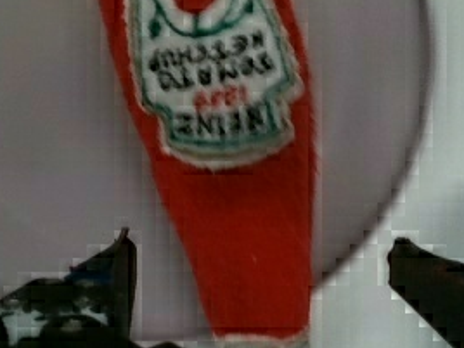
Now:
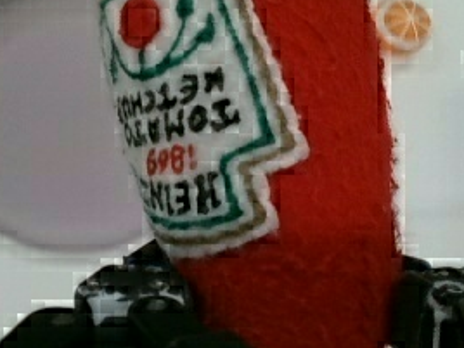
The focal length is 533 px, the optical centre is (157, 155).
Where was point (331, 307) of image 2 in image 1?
moved
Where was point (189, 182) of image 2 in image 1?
moved
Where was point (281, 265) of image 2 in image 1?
moved
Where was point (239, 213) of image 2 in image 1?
moved
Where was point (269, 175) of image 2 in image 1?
moved
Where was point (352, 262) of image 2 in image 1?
moved
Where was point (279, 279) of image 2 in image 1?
moved
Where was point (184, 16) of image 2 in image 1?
moved
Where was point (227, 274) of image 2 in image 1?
moved
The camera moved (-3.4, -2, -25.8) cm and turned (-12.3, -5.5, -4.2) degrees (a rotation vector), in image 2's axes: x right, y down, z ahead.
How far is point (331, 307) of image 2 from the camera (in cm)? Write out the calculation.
In image 1: it moved, so can't triangulate
Depth by eye: about 12.0 cm
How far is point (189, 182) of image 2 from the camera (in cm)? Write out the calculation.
In image 1: it moved, so can't triangulate
Depth by eye: about 12.4 cm
